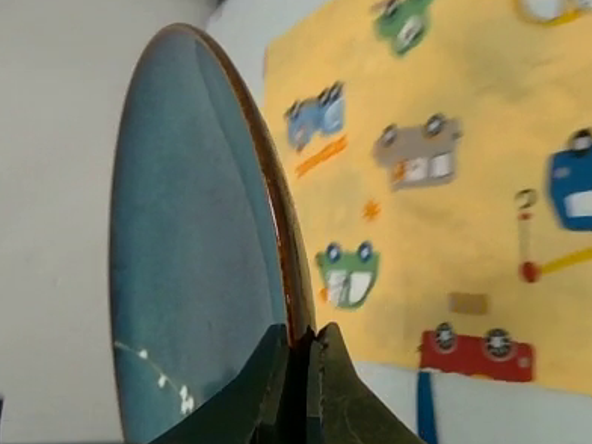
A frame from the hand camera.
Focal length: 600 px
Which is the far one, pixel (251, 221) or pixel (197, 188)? pixel (197, 188)
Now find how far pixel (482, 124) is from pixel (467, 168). around 0.031 metres
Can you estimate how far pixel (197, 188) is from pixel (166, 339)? around 0.068 metres
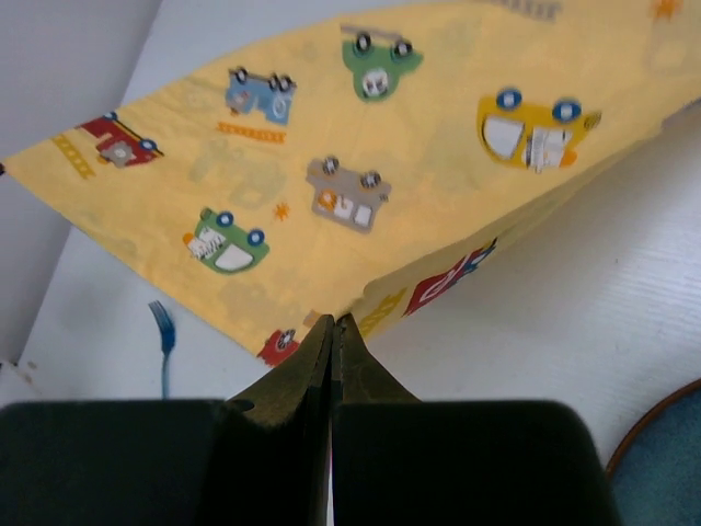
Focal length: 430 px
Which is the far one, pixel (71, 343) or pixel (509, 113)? pixel (71, 343)
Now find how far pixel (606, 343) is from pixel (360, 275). around 0.177 metres
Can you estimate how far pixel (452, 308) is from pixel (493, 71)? around 0.187 metres
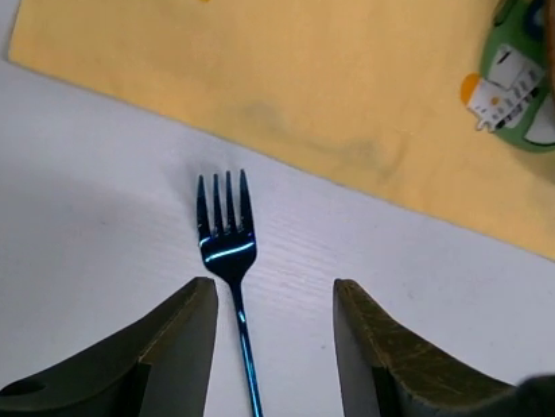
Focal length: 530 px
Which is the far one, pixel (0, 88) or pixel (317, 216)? pixel (317, 216)
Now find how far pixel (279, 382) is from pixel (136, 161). around 0.133 metres
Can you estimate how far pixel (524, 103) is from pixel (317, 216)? around 0.105 metres
